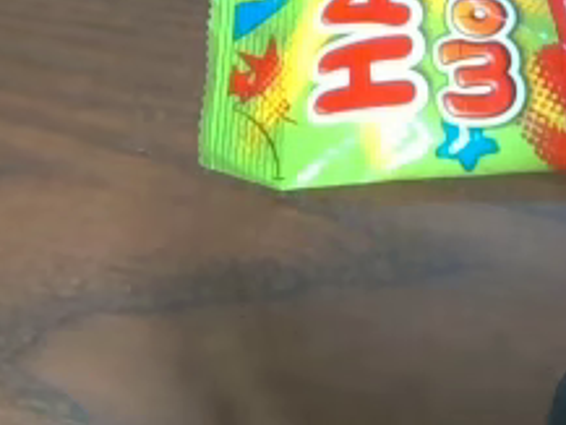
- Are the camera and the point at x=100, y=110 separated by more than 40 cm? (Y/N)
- N
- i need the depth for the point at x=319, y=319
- 19.3 cm
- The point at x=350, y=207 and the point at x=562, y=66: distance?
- 5.4 cm
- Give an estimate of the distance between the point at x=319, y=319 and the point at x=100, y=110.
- 7.9 cm
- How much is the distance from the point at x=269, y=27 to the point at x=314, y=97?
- 2.3 cm
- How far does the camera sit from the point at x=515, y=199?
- 19.9 cm
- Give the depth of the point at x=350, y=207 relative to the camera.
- 20.2 cm
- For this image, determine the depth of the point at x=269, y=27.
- 20.7 cm
